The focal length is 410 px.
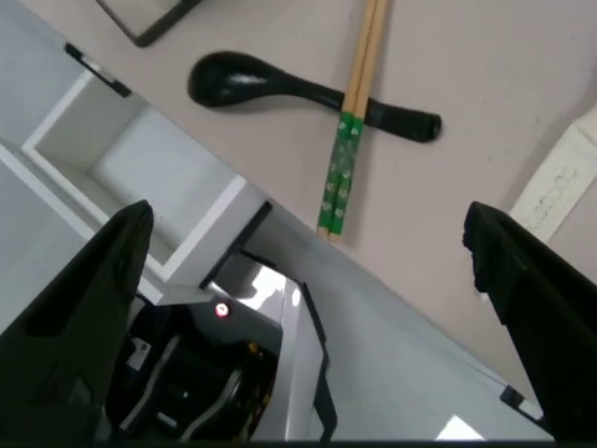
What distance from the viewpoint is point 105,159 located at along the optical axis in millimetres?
734

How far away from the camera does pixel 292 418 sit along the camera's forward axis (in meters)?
0.721

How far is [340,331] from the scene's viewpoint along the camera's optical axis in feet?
3.144

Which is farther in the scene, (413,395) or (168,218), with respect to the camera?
(413,395)

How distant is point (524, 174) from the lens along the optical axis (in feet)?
0.797

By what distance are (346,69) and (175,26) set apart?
12.5 cm

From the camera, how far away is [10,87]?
1.194 meters

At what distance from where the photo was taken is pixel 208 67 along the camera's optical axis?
25.2 cm

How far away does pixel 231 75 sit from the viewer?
0.809ft

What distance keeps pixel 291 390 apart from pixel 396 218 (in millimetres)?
576

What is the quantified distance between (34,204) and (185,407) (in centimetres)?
78.5

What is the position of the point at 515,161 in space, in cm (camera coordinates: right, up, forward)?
(12.9, 3.7, 24.5)

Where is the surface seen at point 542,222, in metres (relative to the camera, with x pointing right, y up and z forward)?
(0.136, 0.001, 0.230)

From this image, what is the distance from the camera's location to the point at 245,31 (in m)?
0.275

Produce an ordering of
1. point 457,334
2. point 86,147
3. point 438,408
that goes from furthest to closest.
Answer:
point 438,408
point 86,147
point 457,334

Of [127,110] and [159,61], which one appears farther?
[127,110]

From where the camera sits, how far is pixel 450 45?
0.849 feet

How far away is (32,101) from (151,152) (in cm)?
74.8

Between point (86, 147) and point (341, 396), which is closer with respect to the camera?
point (86, 147)

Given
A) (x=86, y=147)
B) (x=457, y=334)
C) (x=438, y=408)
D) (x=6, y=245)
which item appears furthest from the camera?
(x=6, y=245)

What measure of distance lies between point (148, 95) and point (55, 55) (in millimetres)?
1165

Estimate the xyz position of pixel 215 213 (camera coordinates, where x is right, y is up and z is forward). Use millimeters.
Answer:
(-114, 14, 548)

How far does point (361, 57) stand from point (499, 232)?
17.5 cm
